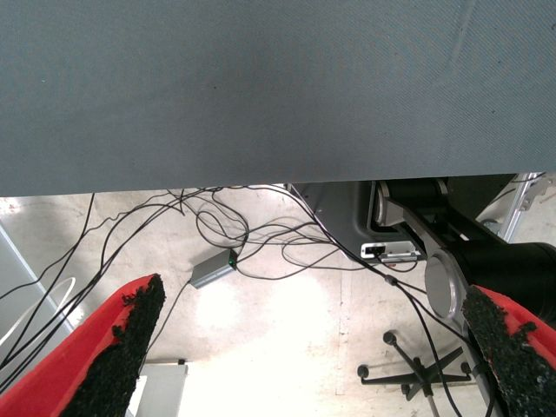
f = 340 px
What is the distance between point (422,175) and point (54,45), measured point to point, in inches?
8.7 in
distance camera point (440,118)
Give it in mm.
197 mm
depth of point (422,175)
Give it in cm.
21.9 cm
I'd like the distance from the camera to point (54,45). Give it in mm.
170 mm
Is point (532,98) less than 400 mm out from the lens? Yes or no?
yes
